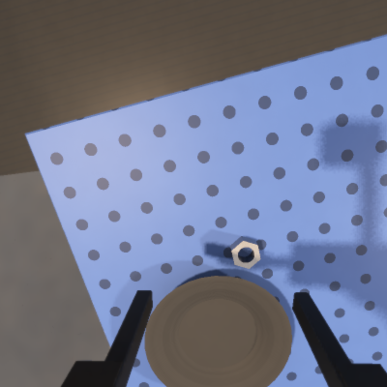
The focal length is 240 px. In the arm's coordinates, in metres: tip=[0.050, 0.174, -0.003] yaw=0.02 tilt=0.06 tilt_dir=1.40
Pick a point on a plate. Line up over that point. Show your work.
Plate: pixel (218, 339)
Going straight down, the gripper lands at: (217, 245)
Offset right in the picture ≈ 0.003 m
Offset up in the picture ≈ -0.106 m
Picture right, in the arm's axes = (cos(yaw), sin(yaw)) = (cos(0.02), sin(0.02)) = (1.000, 0.020)
Picture up, in the arm's axes = (-sin(yaw), cos(yaw)) = (-0.020, 1.000)
Move = offset right × picture right + offset up × picture up = 0.003 × (1.000, 0.020) + (-0.106) × (-0.020, 1.000) = (0.005, -0.106) m
Goal = tip + move = (0.050, 0.174) + (0.005, -0.106) = (0.055, 0.068) m
Length of the move = √(0.005² + (-0.106)²) = 0.106 m
Lined up before moving (within 0.02 m)? 0.106 ≥ 0.02, so no
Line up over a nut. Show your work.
Nut: pixel (248, 258)
Going straight down, the gripper lands at: (217, 245)
Offset right in the picture ≈ 0.032 m
Offset up in the picture ≈ -0.011 m
Picture right, in the arm's axes = (cos(yaw), sin(yaw)) = (cos(0.02), sin(0.02)) = (1.000, 0.020)
Picture up, in the arm's axes = (-sin(yaw), cos(yaw)) = (-0.020, 1.000)
Move = offset right × picture right + offset up × picture up = 0.032 × (1.000, 0.020) + (-0.011) × (-0.020, 1.000) = (0.032, -0.010) m
Goal = tip + move = (0.050, 0.174) + (0.032, -0.010) = (0.082, 0.164) m
Length of the move = √(0.032² + (-0.010)²) = 0.034 m
Lined up before moving (within 0.02 m)? 0.034 ≥ 0.02, so no
